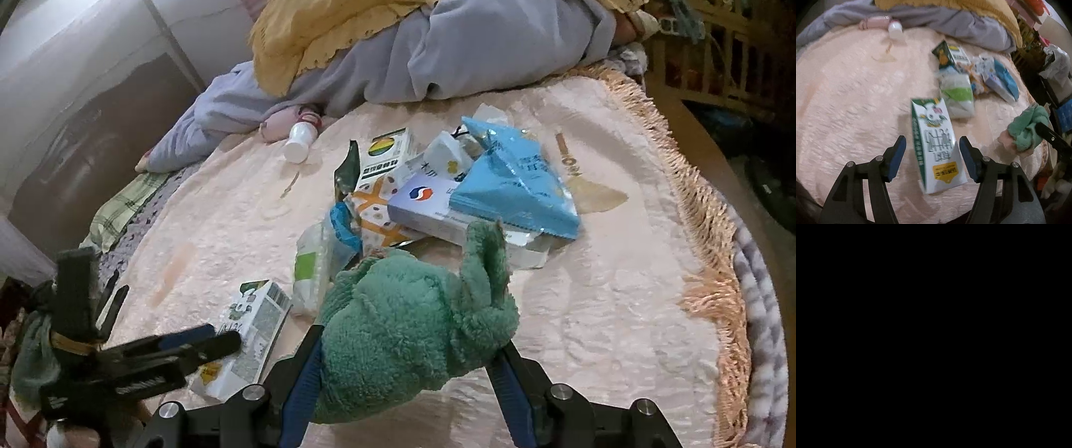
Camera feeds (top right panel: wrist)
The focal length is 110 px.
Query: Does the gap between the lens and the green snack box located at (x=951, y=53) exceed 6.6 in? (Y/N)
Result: Y
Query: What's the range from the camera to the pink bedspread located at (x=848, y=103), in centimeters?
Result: 14.4 cm
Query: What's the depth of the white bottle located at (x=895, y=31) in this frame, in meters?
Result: 0.230 m
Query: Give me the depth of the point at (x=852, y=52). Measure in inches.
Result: 7.9 in
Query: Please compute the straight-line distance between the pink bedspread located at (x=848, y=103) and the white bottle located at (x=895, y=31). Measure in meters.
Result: 0.242 m
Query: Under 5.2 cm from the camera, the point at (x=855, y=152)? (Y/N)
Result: N
